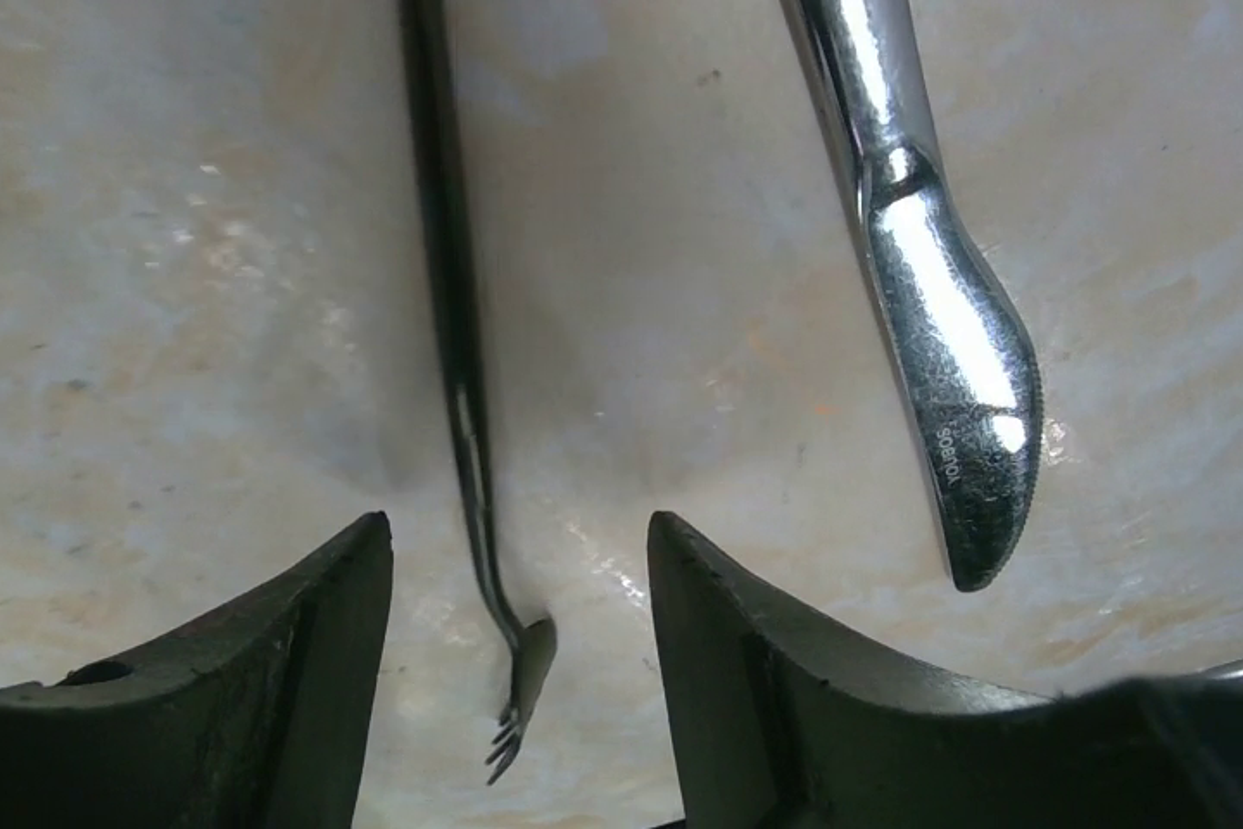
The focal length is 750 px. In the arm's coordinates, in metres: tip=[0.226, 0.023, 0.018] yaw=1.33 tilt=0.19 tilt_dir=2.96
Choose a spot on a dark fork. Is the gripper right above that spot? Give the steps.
Dark fork: pixel (530, 639)
Spot straight below the gripper: (520, 490)
Offset right in the picture ≈ 0.002 m
Offset up in the picture ≈ -0.054 m
Picture right, in the arm's axes = (cos(yaw), sin(yaw)) = (cos(1.33), sin(1.33)) = (0.238, 0.971)
Picture up, in the arm's axes = (-sin(yaw), cos(yaw)) = (-0.971, 0.238)
Move = offset right × picture right + offset up × picture up = 0.002 × (0.238, 0.971) + (-0.054) × (-0.971, 0.238) = (0.053, -0.011) m
New position = tip + move = (0.226, 0.023) + (0.053, -0.011) = (0.279, 0.012) m
Distance to move = √(0.053² + (-0.011)²) = 0.054 m
Lined up (within 0.02 m)? 0.054 ≥ 0.02, so no
